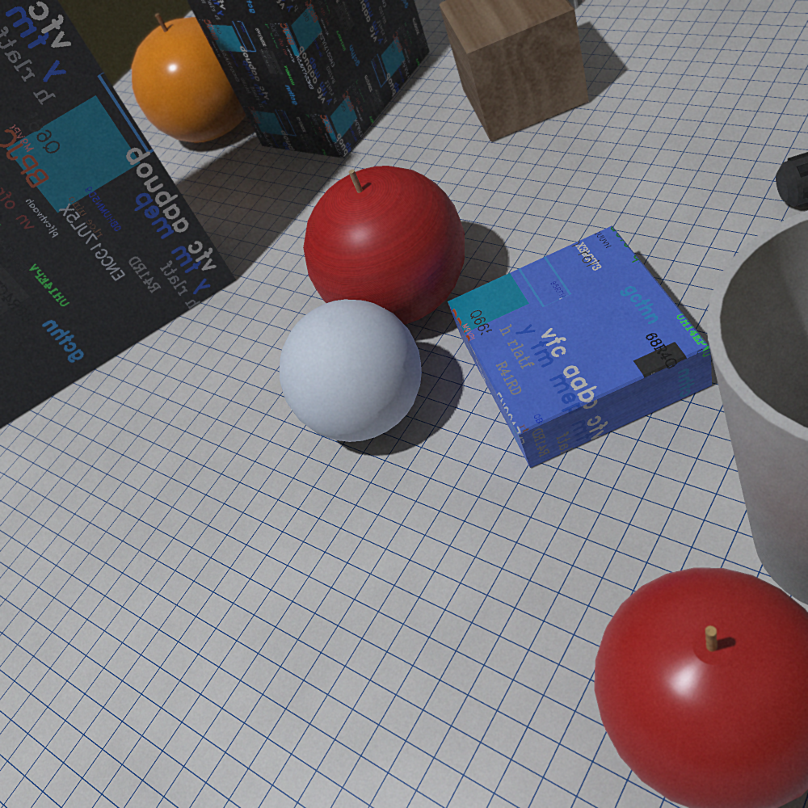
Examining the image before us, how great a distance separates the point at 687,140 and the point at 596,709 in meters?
0.271

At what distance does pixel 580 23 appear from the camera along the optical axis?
49.3 cm

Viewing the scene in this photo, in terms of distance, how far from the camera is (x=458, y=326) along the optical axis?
0.363 meters

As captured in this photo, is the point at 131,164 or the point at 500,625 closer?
the point at 500,625

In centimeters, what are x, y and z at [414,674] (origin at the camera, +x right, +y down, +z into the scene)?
(0.3, 9.2, 29.4)

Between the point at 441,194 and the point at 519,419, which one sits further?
the point at 441,194

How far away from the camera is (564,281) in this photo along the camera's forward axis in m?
0.347

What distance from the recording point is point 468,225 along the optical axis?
1.378 ft

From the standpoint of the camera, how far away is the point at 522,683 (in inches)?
11.07

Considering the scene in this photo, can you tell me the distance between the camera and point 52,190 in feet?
1.224

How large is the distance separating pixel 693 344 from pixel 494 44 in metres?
0.191

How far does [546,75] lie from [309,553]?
0.264 metres

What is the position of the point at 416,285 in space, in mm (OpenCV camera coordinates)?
(5, -48, 353)

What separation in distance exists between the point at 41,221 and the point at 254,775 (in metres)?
0.248

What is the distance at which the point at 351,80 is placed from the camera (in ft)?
1.543

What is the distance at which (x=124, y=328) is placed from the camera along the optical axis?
433mm

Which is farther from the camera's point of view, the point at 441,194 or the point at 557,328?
the point at 441,194
